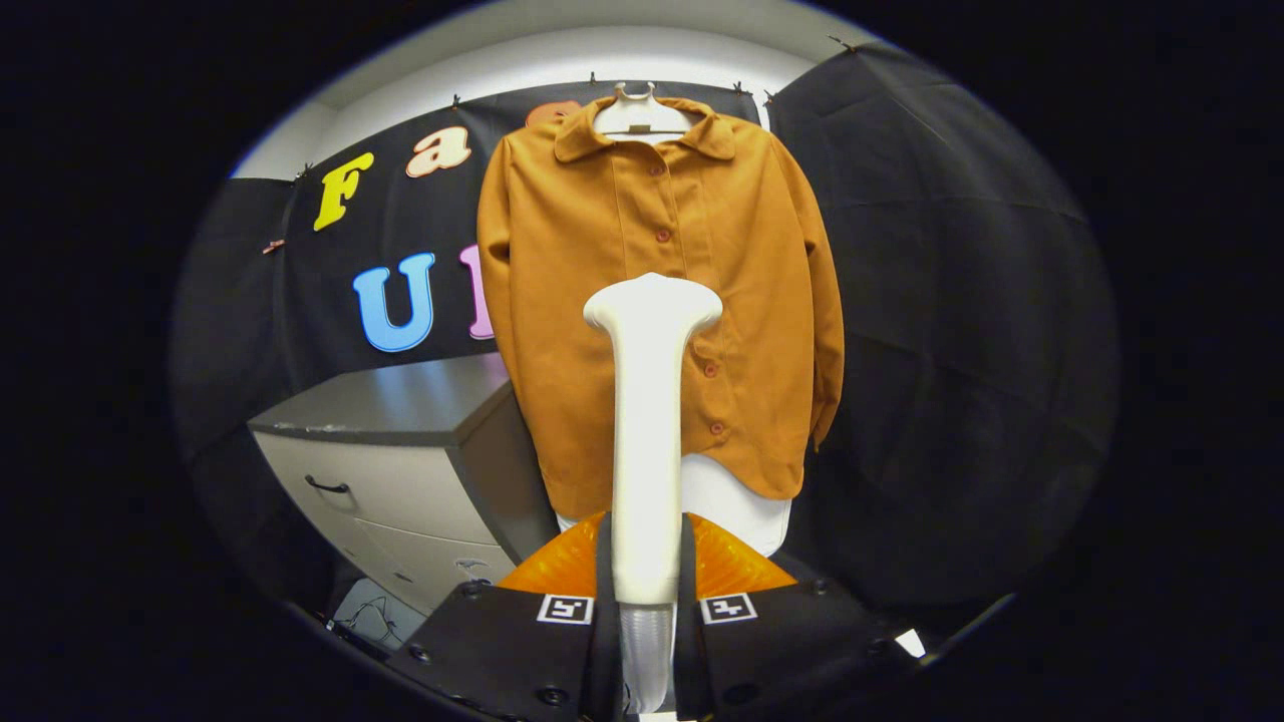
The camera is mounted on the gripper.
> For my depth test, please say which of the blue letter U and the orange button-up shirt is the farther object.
The blue letter U is the farther one.
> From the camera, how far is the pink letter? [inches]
Roughly 35.0 inches.
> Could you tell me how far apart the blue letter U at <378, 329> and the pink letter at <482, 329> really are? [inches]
~15.3 inches
